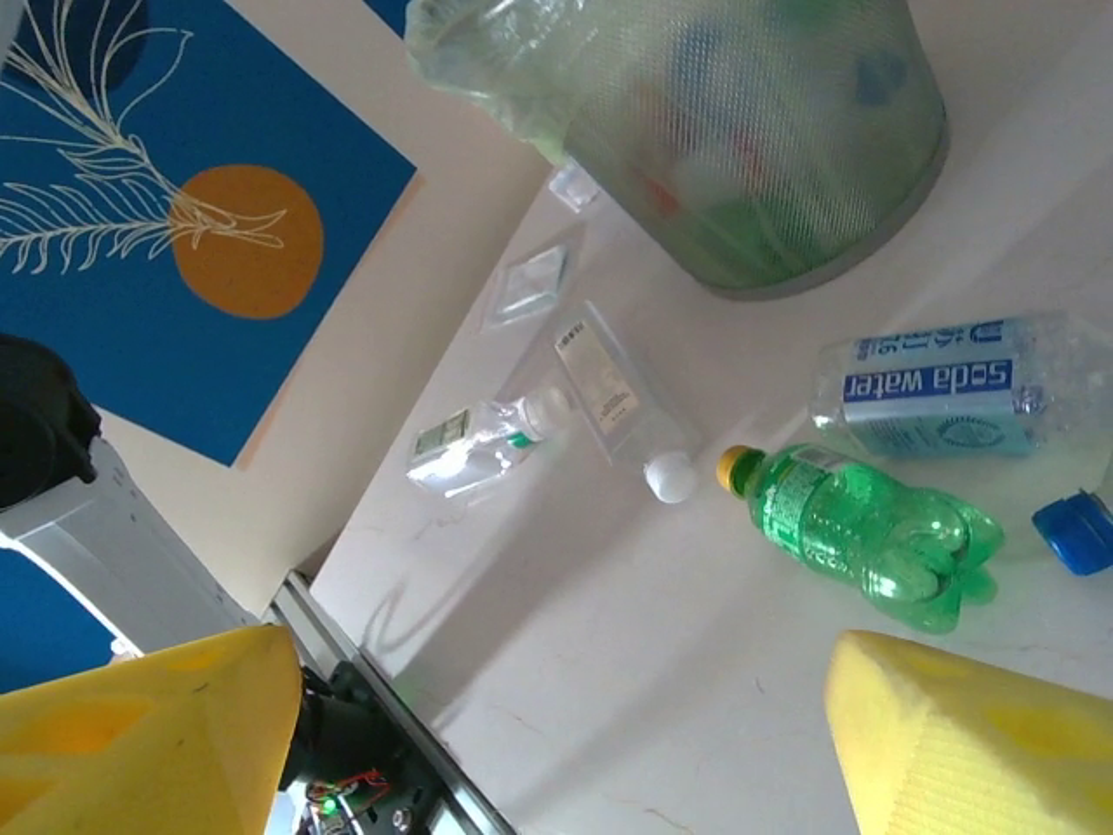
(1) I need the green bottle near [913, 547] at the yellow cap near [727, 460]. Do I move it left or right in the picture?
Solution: left
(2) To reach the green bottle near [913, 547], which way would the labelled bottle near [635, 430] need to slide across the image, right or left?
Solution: right
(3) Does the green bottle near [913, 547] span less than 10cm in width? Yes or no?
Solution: yes
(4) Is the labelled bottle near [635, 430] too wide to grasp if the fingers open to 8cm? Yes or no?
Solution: no
